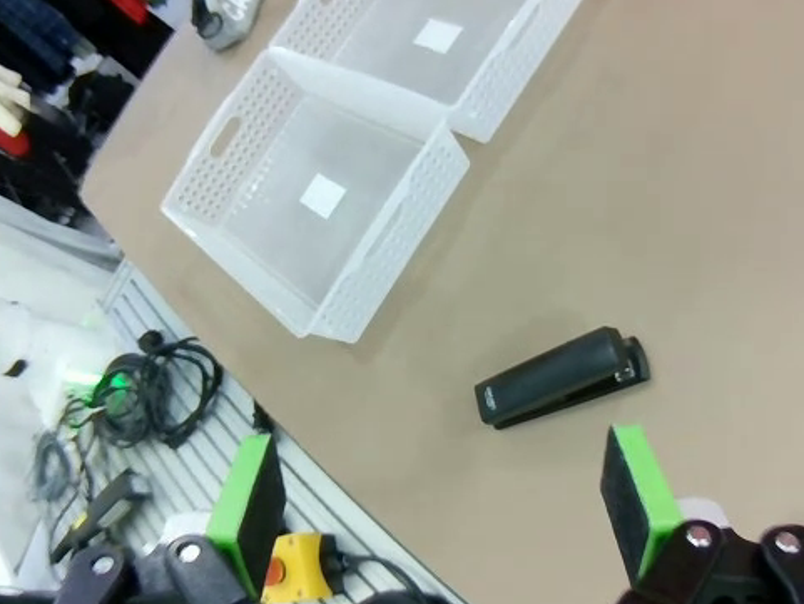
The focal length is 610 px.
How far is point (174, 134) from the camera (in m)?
0.802
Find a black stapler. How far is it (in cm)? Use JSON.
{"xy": [560, 377], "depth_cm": 38.4}
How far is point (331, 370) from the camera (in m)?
0.534
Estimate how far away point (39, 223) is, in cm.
210.6
